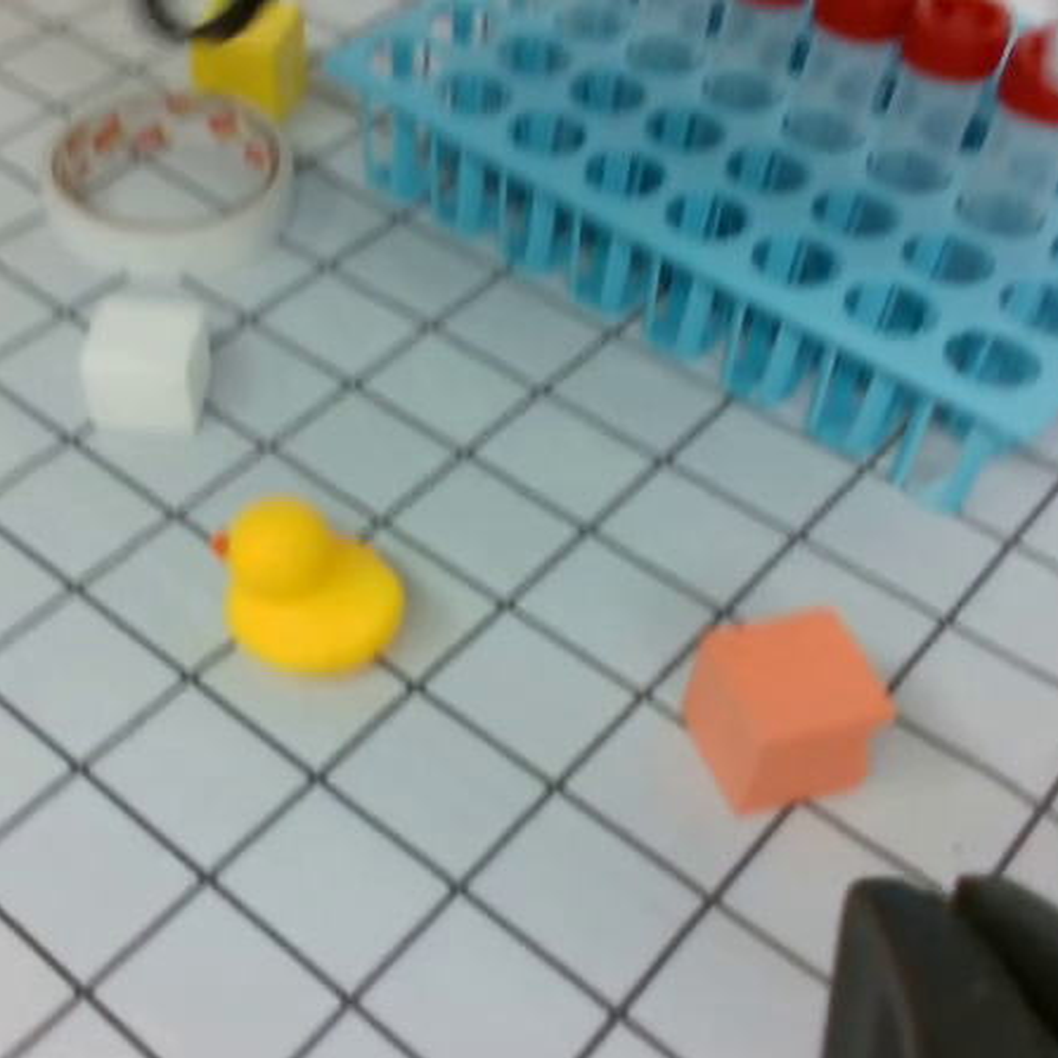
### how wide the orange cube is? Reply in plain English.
Edge to edge, the orange cube spans 51 millimeters.

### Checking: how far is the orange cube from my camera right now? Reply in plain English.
The orange cube sits 348 millimeters from the camera.

